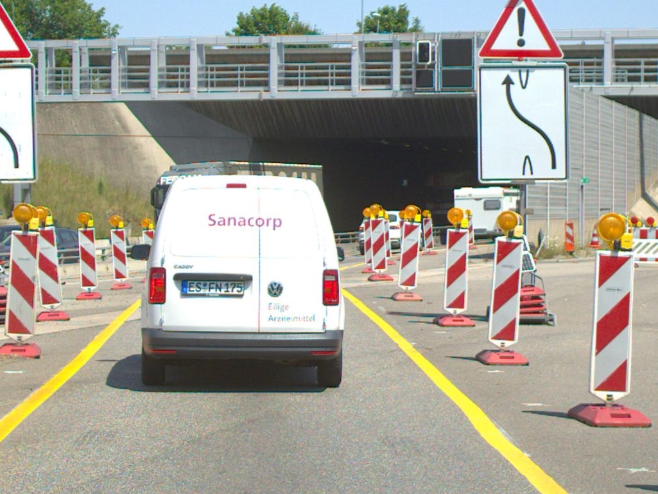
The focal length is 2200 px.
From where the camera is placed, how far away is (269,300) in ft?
58.9

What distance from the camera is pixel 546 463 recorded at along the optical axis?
540 inches

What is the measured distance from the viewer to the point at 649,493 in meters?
12.4

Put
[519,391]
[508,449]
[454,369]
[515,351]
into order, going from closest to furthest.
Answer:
[508,449] < [519,391] < [454,369] < [515,351]

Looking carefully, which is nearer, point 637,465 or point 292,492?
point 292,492

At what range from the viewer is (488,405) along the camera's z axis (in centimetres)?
1778

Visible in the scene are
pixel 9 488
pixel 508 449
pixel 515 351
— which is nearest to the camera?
pixel 9 488

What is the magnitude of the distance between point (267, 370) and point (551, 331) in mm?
9810

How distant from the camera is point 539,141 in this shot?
3000 cm

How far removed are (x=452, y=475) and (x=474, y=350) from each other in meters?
11.2

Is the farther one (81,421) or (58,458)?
(81,421)

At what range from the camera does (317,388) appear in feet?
63.3

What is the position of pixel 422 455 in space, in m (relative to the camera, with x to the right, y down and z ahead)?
(0.60, 1.34, 14.22)

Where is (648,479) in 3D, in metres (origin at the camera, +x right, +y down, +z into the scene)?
(1.88, 1.36, 12.96)

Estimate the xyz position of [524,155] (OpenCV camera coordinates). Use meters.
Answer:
(2.67, -1.24, 30.00)

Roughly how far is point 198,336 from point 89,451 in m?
3.89

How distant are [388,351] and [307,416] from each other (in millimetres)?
7298

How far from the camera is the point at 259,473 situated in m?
13.1

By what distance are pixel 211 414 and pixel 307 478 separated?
392 cm

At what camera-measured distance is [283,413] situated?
16839mm

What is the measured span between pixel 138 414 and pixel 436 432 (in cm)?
246

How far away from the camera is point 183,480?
1273 centimetres

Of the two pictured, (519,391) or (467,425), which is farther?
(519,391)
